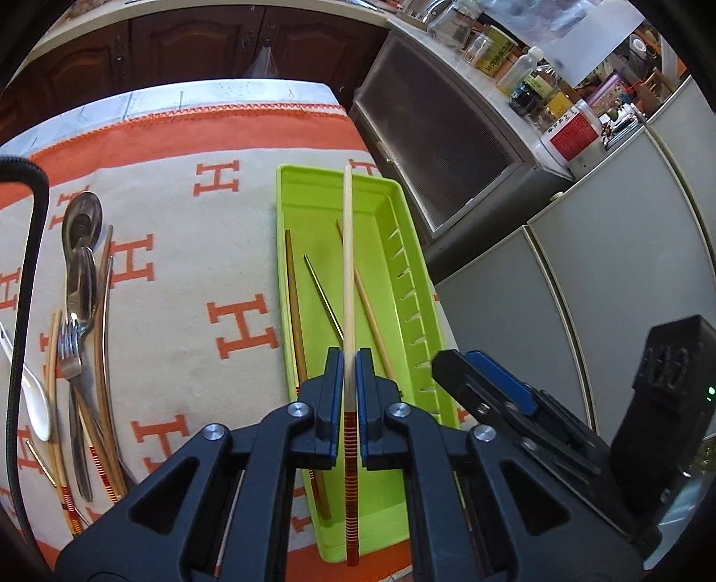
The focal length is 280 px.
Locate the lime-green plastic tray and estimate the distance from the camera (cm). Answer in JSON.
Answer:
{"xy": [394, 250], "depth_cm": 25.6}

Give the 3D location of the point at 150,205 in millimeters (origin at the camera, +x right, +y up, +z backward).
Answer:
(-187, 70, -200)

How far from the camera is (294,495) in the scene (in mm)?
154

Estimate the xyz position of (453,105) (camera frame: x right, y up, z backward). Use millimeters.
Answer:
(234, 400, -508)

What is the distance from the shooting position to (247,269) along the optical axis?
0.215 m

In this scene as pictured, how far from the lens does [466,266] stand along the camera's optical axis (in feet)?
2.036

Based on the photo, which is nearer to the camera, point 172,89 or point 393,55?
point 172,89

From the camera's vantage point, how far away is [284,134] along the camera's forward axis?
297 mm

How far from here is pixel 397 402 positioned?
8.4 cm

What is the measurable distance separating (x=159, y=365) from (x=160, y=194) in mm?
158

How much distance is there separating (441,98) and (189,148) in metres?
0.568

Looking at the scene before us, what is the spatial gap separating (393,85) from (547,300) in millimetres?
691

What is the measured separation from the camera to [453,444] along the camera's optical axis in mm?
65

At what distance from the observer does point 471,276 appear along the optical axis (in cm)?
60.4

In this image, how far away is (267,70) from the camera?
23.71 inches

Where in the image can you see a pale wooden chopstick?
[348, 268]

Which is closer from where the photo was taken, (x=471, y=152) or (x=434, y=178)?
(x=471, y=152)

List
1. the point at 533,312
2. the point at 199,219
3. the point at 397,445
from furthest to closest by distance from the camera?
the point at 533,312
the point at 199,219
the point at 397,445

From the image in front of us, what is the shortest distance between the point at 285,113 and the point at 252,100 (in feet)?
0.201
